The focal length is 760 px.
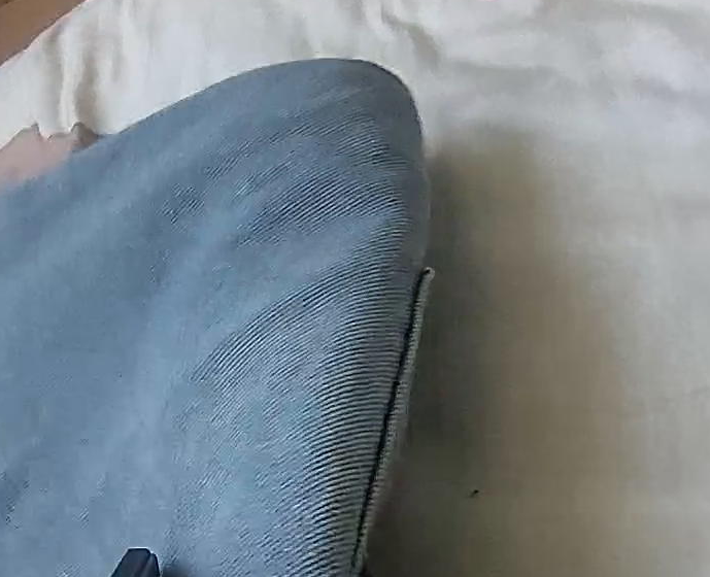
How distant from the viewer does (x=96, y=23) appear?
0.416 metres

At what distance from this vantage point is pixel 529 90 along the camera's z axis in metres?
0.238

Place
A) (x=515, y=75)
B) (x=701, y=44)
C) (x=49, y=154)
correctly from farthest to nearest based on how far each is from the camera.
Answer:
(x=49, y=154), (x=515, y=75), (x=701, y=44)

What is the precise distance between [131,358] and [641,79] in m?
0.165

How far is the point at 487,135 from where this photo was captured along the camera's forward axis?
23.7 cm

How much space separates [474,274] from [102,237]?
0.103 meters

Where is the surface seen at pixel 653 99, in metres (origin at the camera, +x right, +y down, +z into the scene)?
(0.088, -0.056, 0.210)

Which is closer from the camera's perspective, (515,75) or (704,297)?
(704,297)

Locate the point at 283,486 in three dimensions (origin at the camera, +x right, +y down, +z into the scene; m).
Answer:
(-0.011, 0.032, 0.123)

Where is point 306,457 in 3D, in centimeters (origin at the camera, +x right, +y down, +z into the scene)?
(-0.8, 2.8, 12.4)

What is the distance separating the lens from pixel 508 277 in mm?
209

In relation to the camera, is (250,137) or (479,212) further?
(479,212)

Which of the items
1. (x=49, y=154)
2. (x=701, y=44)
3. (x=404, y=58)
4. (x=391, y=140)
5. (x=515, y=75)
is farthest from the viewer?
(x=49, y=154)

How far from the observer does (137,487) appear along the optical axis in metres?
0.157

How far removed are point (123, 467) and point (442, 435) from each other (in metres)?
0.081

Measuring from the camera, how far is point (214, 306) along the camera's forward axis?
0.163 m

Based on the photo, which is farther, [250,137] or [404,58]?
[404,58]

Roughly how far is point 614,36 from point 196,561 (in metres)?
0.197

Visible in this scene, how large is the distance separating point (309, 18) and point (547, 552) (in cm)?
24.0

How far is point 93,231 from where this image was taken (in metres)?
0.207

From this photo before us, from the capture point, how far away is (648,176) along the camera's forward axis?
20.0 centimetres

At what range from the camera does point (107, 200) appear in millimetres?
207

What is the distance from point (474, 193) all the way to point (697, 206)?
0.068m
